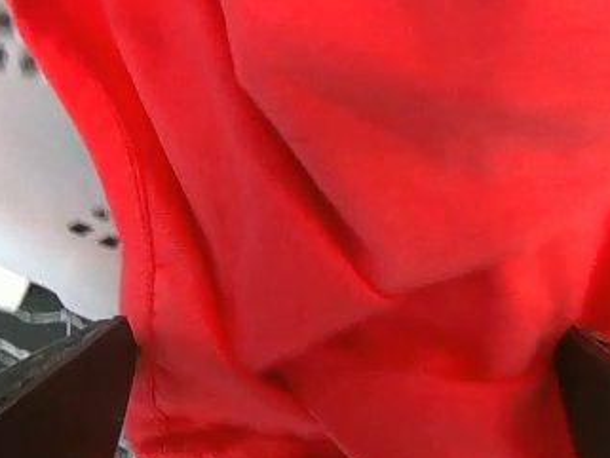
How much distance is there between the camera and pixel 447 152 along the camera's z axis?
0.107 meters

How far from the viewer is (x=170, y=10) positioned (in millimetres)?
125

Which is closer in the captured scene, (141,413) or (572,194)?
(572,194)

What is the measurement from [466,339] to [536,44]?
5.3 centimetres

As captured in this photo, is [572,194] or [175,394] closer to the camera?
[572,194]

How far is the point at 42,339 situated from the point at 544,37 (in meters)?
0.289

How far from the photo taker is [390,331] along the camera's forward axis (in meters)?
0.131

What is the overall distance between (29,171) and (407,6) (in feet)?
0.541

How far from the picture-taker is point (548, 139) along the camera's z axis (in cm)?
10.3

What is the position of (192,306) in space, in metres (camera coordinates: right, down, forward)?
(-0.020, 0.014, 0.138)

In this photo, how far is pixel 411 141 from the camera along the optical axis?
10.8cm

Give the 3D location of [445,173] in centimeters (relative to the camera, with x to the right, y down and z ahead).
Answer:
(2.1, -0.8, 10.8)

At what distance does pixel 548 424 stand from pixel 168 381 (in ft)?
0.240

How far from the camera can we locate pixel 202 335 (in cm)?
13.8

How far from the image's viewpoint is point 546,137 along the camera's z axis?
103 mm

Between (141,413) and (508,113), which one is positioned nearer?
(508,113)

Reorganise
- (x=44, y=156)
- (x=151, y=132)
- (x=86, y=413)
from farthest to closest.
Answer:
(x=44, y=156) → (x=151, y=132) → (x=86, y=413)

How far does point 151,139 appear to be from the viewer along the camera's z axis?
14.5cm

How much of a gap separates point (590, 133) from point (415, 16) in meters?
0.029

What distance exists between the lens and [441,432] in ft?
0.429

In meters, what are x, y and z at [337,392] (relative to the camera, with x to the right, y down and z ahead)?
(0.006, 0.030, 0.135)

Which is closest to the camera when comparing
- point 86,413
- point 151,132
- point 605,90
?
point 605,90
